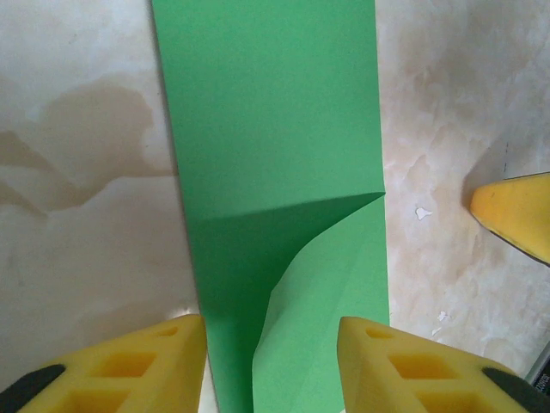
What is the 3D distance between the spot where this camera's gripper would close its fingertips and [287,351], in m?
0.042

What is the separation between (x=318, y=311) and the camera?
139mm

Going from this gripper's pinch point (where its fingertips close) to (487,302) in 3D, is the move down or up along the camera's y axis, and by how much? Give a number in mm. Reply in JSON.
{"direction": "down", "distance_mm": 34}

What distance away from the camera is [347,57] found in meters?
0.135

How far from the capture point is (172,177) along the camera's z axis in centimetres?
9.7

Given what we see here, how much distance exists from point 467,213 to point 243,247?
167mm

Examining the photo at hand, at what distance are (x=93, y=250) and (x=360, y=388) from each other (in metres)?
0.072

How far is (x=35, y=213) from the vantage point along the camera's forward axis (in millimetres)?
78

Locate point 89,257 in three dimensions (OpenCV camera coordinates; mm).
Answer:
(-46, 12, 86)

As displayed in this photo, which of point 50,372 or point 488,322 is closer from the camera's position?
point 50,372

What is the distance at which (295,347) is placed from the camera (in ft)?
0.435

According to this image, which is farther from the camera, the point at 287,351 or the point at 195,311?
the point at 287,351

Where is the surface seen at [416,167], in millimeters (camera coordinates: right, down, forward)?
(75, -22, 172)

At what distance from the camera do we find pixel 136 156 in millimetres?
91

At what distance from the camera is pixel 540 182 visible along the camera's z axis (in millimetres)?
197

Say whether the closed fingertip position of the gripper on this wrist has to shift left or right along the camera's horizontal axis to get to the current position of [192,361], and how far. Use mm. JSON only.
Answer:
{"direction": "left", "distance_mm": 19}

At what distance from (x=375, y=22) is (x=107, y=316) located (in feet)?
0.490

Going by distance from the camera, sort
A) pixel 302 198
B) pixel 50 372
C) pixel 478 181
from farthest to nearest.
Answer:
1. pixel 478 181
2. pixel 302 198
3. pixel 50 372

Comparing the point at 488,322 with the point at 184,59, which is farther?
the point at 488,322

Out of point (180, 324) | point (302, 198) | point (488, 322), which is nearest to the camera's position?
point (180, 324)

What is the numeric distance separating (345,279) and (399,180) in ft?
0.185

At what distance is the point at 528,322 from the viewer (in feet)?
1.019

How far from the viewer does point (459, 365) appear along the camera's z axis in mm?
65

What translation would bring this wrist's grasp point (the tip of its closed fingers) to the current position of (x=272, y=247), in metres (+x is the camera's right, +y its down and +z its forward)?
(0.000, -0.021, 0.028)

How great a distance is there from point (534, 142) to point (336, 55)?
239 millimetres

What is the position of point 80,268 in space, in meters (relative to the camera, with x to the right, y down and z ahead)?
(-0.048, 0.015, 0.085)

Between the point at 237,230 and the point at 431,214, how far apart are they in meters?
0.126
